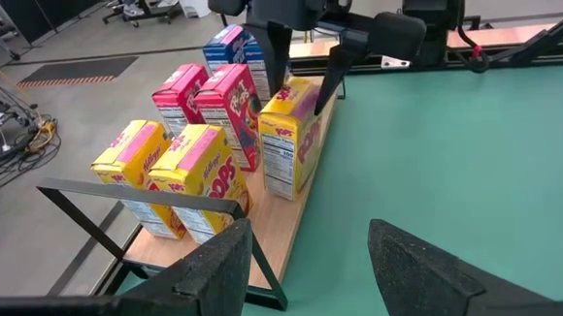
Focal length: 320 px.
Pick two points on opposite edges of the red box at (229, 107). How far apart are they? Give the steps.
True size ≈ 13.2 cm
Edges: (217, 70), (250, 170)
Apparent size = √((250 − 217)² + (170 − 70)²) = 105 px
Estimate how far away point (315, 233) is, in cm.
39.3
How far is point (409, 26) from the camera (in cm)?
23.3
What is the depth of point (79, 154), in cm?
223.0
